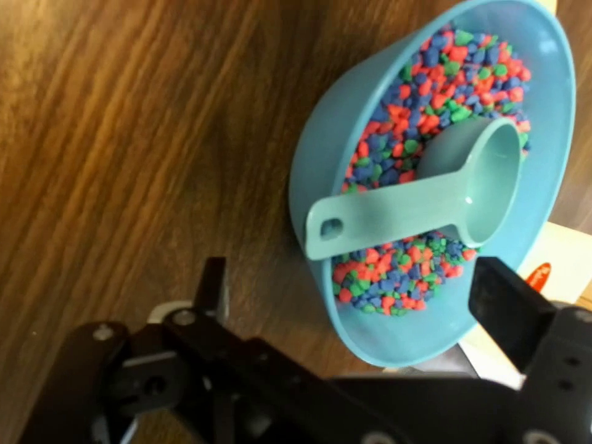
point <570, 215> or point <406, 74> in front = point <406, 74>
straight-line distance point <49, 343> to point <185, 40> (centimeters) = 13.4
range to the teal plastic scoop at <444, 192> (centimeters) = 19.2
